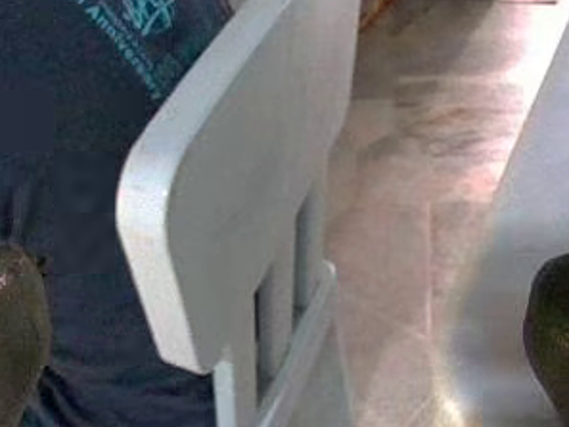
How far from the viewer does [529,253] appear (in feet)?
0.426

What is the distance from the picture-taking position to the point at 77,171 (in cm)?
44.7

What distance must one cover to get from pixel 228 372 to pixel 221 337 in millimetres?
67

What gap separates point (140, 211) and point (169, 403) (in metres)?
0.241

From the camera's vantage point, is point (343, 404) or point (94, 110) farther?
point (343, 404)

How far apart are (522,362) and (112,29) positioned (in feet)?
1.320

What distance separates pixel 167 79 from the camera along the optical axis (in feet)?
1.618

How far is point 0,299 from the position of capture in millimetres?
84

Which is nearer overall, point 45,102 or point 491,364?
point 491,364

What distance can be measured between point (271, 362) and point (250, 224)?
0.207 metres

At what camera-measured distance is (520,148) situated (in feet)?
0.539

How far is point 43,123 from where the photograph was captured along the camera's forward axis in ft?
1.428

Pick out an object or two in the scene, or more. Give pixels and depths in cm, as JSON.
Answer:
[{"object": "small white chair", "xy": [240, 148], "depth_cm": 47.9}]

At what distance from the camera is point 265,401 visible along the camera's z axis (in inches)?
26.85

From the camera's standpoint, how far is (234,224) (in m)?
0.493

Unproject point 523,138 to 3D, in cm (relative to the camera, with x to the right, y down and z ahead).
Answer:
(5.1, -1.6, 16.9)

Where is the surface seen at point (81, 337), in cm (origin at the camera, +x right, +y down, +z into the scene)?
(-13.2, 8.1, 49.8)
